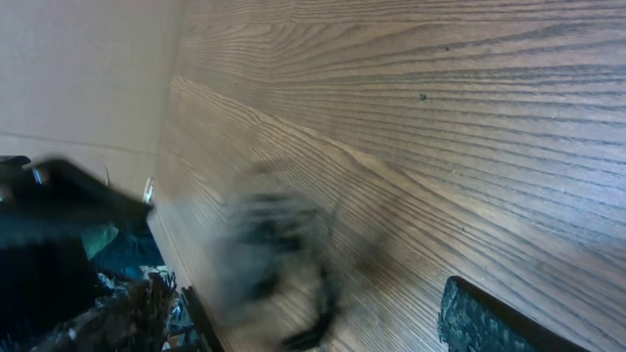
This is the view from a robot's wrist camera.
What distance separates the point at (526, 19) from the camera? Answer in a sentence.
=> The point at (526, 19) has a depth from the camera of 20.6 cm.
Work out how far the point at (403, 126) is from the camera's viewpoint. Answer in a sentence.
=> From the lens, the point at (403, 126) is about 27.2 cm away.
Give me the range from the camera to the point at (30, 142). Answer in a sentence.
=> In camera coordinates, the point at (30, 142) has a depth of 72.5 cm.
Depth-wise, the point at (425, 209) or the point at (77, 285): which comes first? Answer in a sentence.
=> Out of the point at (425, 209) and the point at (77, 285), closest to the camera is the point at (77, 285).
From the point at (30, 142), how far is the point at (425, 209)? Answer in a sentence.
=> The point at (30, 142) and the point at (425, 209) sit about 88.1 cm from each other.
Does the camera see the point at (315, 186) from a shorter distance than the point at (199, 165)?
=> yes
